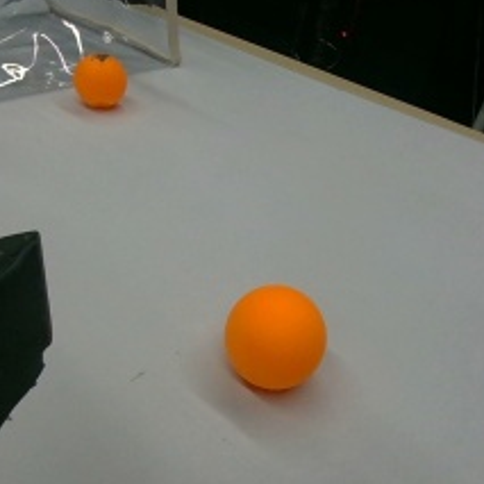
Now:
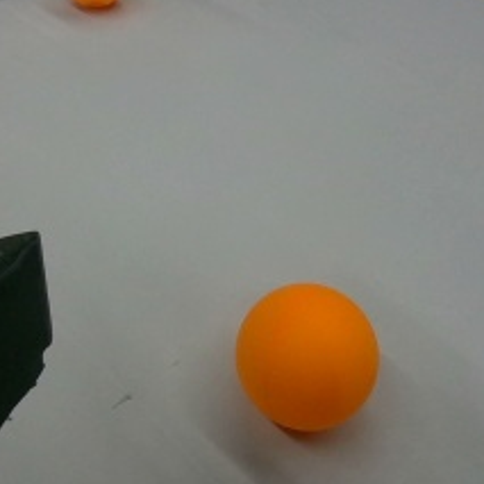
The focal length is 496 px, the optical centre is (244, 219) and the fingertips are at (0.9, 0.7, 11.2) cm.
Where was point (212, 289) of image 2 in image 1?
[201, 303]
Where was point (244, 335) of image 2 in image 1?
[231, 317]
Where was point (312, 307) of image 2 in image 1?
[281, 297]
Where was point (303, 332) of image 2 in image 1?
[275, 311]
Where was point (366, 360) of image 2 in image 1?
[319, 335]
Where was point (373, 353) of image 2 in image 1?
[323, 331]
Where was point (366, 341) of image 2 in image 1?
[319, 323]
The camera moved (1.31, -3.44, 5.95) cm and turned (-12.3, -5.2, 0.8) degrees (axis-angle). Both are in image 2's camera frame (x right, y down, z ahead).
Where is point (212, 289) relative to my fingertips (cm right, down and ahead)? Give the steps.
In image 1: (201, 303)
Lens distortion: small
Corrected for the turn = (201, 303) rotated by (12.3, 5.2, -0.8) degrees = (247, 196)
Disparity in y = 196 - 289 = -93 px
Pixels from centre = 196 - 219 = -23 px
Depth = (focal length · move down - pixels from centre · move ahead) / disparity = (496 · (-3.44) - (-23) · 5.95) / (-93) = (-1706.24 - (-136.85)) / (-93) = -1569.39 / (-93) = 16.9 cm
Right of the camera = (x - centre x) · depth / focal length = (212 - 244) · 16.9 / 496 = -1.1 cm
Down from the camera = (y - centre y) · depth / focal length = (289 - 219) · 16.9 / 496 = 2.4 cm
Offset = (right, down, depth) - fingertips = (-1.1, 2.4, 16.9) - (0.9, 0.7, 11.2) = (-2.0, 1.7, 5.7) cm
Is that point where the fingertips would close? no
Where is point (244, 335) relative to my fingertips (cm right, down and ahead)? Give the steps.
In image 1: (231, 317)
Lens distortion: small
Corrected for the turn = (231, 317) rotated by (12.3, 5.2, -0.8) degrees = (277, 209)
Disparity in y = 209 - 335 = -126 px
Pixels from centre = 209 - 219 = -10 px
Depth = (focal length · move down - pixels from centre · move ahead) / disparity = (496 · (-3.44) - (-10) · 5.95) / (-126) = (-1706.24 - (-59.5)) / (-126) = -1646.74 / (-126) = 13.1 cm
Right of the camera = (x - centre x) · depth / focal length = (244 - 244) · 13.1 / 496 = 0.0 cm
Down from the camera = (y - centre y) · depth / focal length = (335 - 219) · 13.1 / 496 = 3.1 cm
Offset = (right, down, depth) - fingertips = (0.0, 3.1, 13.1) - (0.9, 0.7, 11.2) = (-0.9, 2.4, 1.9) cm
Is that point where the fingertips would close? no
